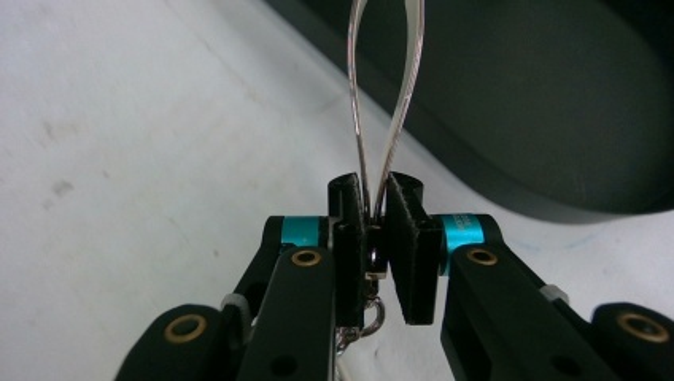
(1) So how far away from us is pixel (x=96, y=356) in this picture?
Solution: Approx. 5.7 inches.
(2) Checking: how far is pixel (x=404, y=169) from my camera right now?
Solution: Approx. 6.5 inches.
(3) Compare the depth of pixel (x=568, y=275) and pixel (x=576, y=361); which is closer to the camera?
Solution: Pixel (x=576, y=361).
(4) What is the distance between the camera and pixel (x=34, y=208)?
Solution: Approx. 6.4 inches.
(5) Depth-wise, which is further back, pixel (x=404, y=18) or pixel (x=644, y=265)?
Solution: Pixel (x=404, y=18).
